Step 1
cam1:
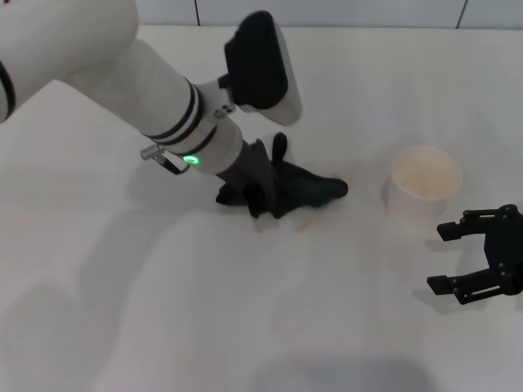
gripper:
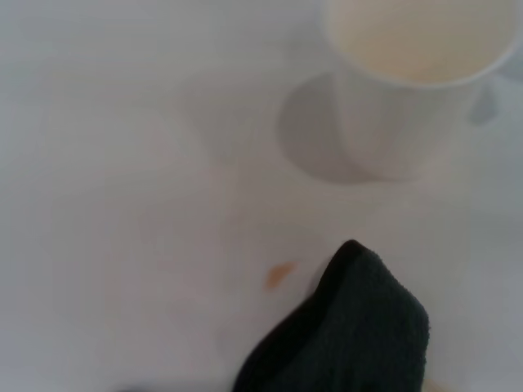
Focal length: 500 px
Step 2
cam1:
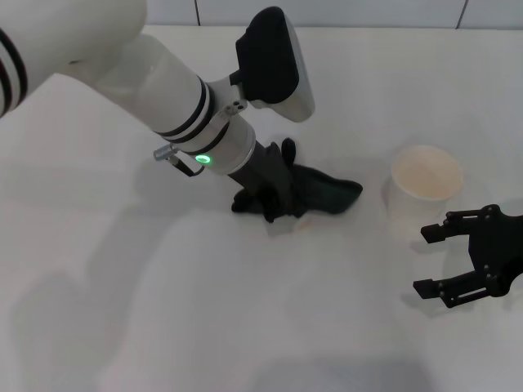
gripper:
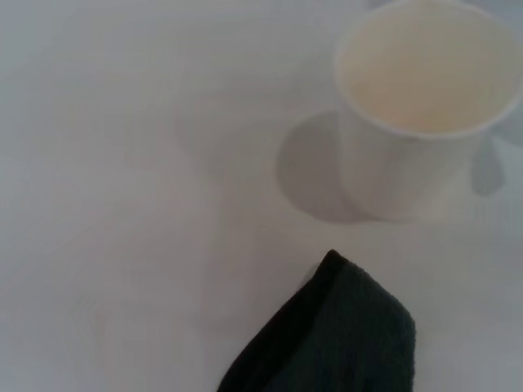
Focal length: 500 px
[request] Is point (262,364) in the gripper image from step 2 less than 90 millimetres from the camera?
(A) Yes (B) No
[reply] (B)
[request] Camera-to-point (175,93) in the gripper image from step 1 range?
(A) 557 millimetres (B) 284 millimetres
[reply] (B)
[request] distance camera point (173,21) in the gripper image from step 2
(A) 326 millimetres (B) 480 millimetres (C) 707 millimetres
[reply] (A)
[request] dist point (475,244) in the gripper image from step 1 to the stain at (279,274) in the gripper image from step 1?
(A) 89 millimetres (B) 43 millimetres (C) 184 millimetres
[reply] (A)
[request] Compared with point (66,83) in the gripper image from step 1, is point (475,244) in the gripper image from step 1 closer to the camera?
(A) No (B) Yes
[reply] (B)
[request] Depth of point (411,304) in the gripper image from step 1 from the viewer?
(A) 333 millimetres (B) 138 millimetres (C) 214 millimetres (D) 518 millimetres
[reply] (C)
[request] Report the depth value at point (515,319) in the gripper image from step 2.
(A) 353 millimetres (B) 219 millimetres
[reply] (B)
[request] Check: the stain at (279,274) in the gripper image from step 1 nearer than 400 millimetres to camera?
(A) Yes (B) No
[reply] (A)
